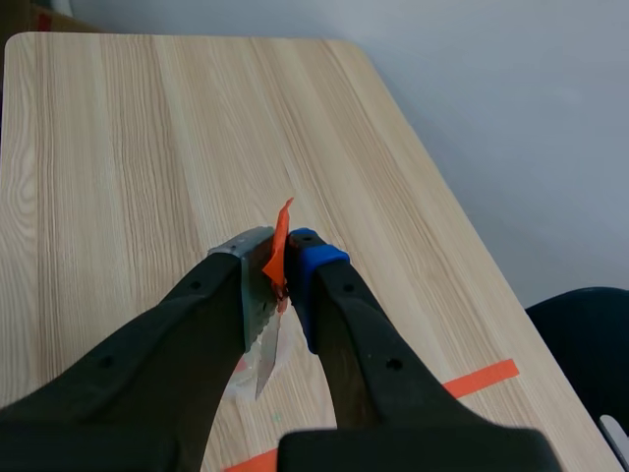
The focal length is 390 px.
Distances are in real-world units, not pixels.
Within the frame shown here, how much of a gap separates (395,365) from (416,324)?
437 mm

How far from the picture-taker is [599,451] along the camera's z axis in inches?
17.91

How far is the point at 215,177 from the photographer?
52.1 centimetres

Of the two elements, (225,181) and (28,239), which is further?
(225,181)

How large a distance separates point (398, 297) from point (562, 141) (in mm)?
591

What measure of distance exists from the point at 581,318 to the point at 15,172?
75.8cm

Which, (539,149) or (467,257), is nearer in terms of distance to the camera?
(467,257)

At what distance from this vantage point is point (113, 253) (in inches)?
16.92

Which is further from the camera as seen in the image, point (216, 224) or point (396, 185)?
point (396, 185)

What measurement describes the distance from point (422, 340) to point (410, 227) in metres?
0.17

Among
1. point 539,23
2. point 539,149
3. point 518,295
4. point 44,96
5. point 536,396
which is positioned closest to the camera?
point 536,396

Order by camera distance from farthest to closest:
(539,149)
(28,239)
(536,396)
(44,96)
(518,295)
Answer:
1. (518,295)
2. (539,149)
3. (44,96)
4. (536,396)
5. (28,239)

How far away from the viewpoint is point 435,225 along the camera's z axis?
0.57 metres

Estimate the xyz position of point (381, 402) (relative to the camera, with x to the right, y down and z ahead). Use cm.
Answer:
(0.9, 2.5, 5.7)

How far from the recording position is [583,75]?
0.70m

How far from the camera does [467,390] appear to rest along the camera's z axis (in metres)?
0.45

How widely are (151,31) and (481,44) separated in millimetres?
722

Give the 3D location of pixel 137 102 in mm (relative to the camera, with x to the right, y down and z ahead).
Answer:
(-266, -190, 554)

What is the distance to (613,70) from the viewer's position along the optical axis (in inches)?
26.56

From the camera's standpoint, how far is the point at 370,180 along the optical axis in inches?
23.22

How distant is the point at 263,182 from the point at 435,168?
0.959ft

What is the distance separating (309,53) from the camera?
28.41 inches

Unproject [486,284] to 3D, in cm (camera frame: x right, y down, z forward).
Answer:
(23.4, 7.2, 54.1)
